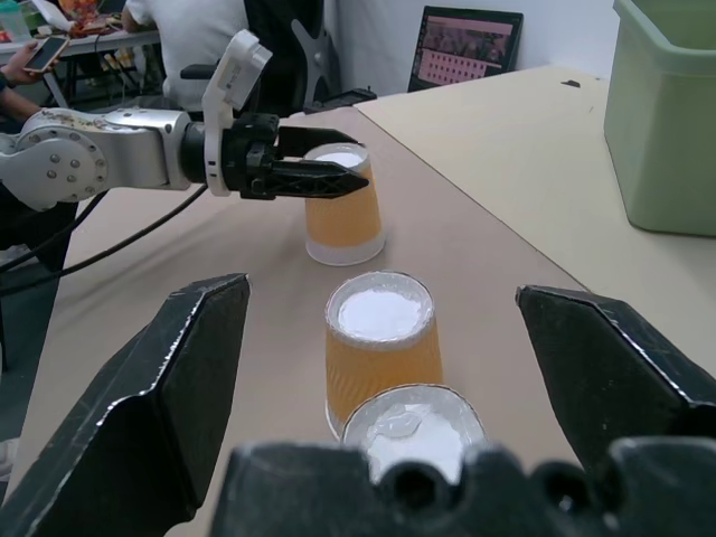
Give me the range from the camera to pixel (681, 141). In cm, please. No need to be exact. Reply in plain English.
I'd say 33 centimeters.

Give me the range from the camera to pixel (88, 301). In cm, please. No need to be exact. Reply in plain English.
I'd say 36 centimeters.

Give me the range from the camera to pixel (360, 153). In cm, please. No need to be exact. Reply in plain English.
I'd say 35 centimeters.

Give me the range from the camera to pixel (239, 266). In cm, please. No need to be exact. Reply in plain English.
I'd say 38 centimeters.

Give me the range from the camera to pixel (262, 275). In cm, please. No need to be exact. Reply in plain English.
I'd say 37 centimeters.

